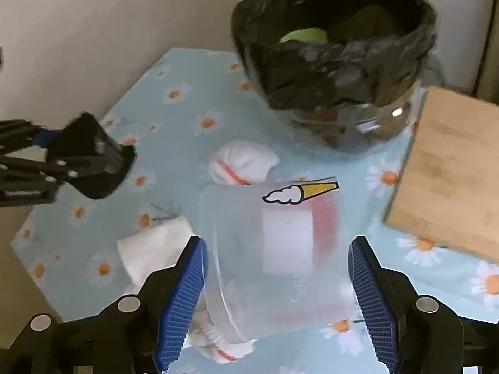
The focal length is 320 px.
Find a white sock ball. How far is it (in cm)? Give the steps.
Position in the image: (241, 163)
Edges: (209, 162), (279, 162)
Apparent size = 279 - 209 = 70 px
Real size: about 9.0 cm
Distance from the camera = focal length * real size / apparent size = 320 * 9.0 / 70 = 41.1 cm
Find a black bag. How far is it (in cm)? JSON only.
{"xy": [336, 50], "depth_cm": 25.8}
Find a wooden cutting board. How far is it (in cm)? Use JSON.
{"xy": [480, 178], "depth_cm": 34.2}
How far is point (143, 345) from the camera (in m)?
0.06
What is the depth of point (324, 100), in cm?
29.2
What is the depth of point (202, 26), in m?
0.83
